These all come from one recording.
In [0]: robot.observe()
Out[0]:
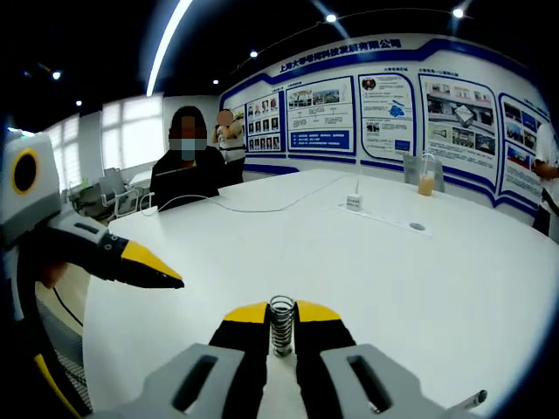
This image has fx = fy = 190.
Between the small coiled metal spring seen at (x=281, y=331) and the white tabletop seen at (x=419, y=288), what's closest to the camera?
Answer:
The small coiled metal spring
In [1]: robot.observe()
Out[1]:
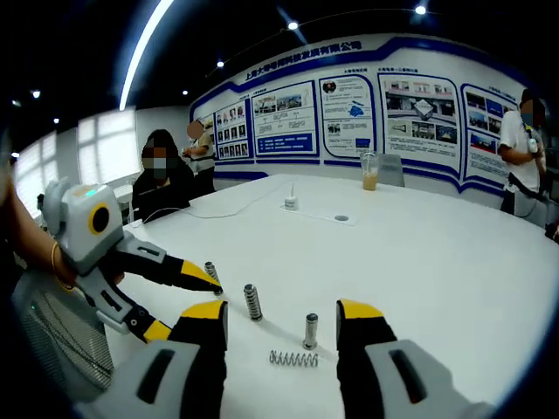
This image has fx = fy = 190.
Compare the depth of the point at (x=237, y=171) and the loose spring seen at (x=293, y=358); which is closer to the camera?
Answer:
The loose spring seen at (x=293, y=358)
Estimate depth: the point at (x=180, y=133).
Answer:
398.6cm
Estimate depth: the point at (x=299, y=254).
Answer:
35.6cm
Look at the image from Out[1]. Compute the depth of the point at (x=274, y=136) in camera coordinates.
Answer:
263.7cm
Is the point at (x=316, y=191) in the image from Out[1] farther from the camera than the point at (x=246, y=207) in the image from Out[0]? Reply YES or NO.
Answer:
YES
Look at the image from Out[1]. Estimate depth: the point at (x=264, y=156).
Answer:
292.7cm
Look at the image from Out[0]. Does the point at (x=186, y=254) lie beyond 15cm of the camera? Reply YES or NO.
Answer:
YES
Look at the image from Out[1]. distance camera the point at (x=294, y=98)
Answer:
218.6cm
